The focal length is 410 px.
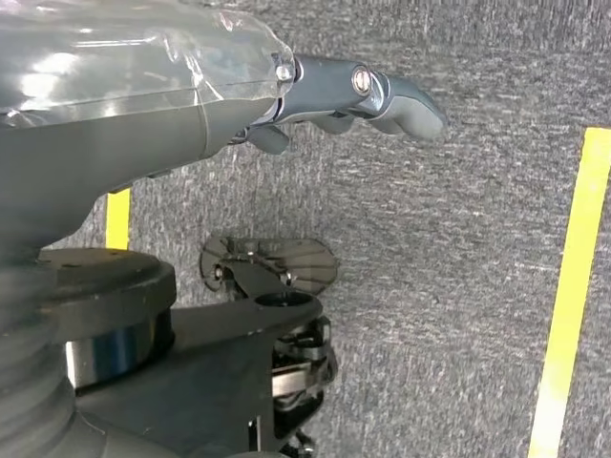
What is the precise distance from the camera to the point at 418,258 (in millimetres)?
502

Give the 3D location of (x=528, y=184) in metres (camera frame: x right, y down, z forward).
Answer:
(0.269, -0.054, 0.477)

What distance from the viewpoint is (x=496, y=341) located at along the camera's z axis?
49.9 cm

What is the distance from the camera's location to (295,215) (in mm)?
517

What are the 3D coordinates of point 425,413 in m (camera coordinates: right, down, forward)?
(0.153, 0.235, 0.509)

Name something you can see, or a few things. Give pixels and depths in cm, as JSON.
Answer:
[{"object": "grey carpet", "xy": [465, 286], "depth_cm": 49.7}]

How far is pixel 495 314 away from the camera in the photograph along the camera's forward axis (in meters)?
0.497

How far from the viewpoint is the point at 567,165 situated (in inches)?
18.33

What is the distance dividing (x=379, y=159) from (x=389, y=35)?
0.148 m

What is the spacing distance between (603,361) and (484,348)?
0.467 ft

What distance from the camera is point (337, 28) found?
499 mm

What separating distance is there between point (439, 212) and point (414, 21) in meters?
0.231

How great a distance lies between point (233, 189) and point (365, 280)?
20.0cm

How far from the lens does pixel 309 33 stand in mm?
503

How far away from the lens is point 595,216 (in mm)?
456
